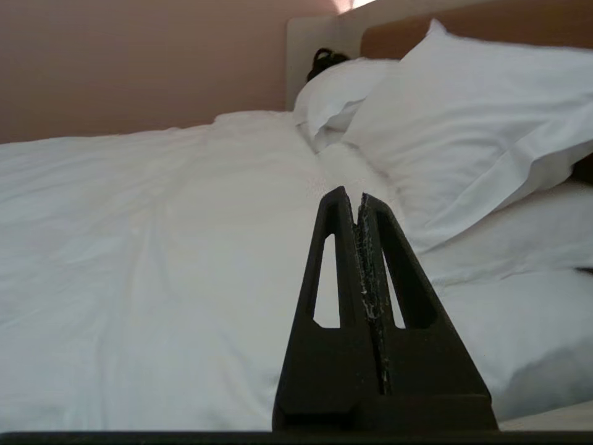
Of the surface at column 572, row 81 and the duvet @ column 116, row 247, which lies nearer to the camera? The surface at column 572, row 81 sits closer.
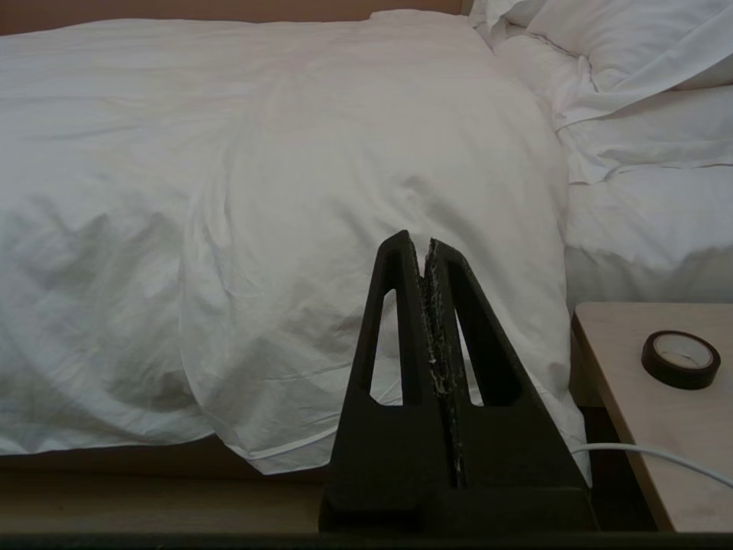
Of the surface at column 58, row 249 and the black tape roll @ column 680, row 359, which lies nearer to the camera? The black tape roll @ column 680, row 359 sits closer.
